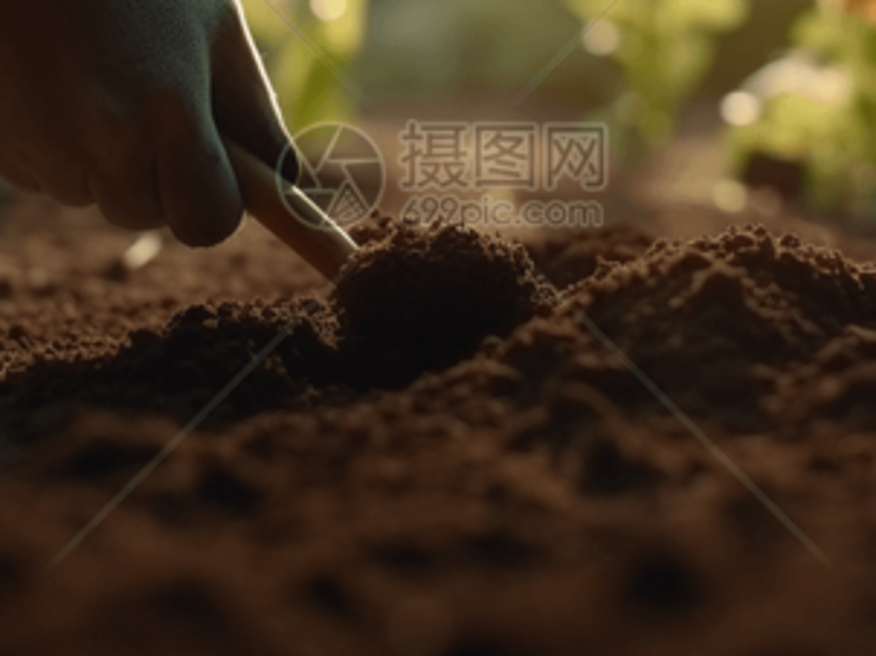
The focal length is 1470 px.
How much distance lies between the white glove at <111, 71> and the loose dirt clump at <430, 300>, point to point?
15.0 cm.
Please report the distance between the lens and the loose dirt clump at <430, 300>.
54.2 cm.
